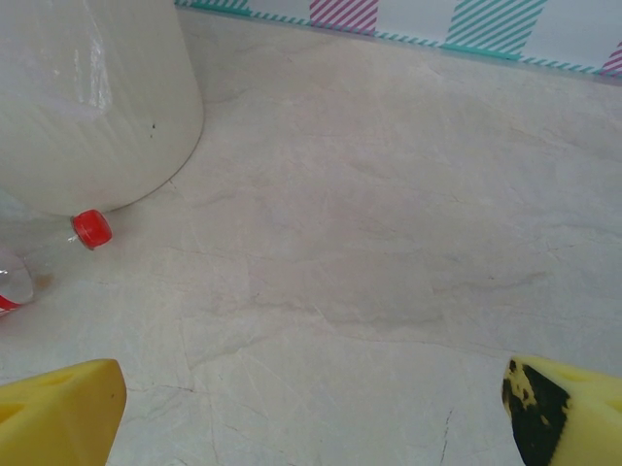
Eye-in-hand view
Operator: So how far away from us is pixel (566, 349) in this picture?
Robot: 0.285 metres
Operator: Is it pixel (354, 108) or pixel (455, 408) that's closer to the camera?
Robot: Pixel (455, 408)
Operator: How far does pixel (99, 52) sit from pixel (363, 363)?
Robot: 0.277 metres
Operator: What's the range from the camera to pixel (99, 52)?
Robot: 0.234 metres
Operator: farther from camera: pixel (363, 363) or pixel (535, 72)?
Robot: Pixel (535, 72)
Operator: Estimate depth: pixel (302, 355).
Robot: 0.294 metres
